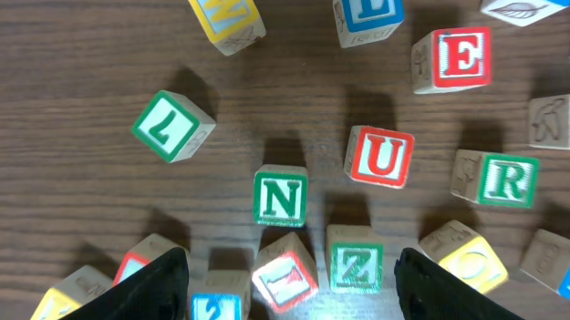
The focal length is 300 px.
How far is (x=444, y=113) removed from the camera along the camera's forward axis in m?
0.184

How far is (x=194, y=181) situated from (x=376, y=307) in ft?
0.491

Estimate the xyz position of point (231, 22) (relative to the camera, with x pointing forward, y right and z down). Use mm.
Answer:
(157, -28, -73)

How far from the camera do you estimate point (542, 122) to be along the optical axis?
17.1 centimetres

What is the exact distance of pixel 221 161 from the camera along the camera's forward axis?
19.5cm

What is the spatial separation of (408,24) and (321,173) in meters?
0.107

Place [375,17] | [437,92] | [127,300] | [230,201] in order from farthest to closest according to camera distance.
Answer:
[230,201]
[437,92]
[375,17]
[127,300]

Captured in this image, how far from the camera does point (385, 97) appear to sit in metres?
0.185

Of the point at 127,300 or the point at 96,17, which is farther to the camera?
the point at 96,17

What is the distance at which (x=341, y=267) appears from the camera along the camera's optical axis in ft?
0.548

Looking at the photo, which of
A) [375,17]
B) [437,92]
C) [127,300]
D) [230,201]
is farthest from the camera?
[230,201]

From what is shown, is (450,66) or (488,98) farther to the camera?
(488,98)

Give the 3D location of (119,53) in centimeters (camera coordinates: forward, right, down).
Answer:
(19.2, -10.7, -6.9)

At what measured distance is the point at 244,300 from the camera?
18.1cm

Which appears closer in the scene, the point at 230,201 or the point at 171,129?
the point at 171,129

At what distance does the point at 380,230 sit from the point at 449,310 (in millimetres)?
138

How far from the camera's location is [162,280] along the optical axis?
8.4cm

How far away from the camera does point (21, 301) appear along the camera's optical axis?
0.702ft

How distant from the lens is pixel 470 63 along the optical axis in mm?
152

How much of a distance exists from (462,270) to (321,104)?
12.6cm

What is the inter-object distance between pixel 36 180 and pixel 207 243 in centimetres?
12.5

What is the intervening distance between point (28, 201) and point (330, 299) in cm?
21.9

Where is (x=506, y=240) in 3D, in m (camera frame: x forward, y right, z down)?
(0.190, 0.146, 0.053)
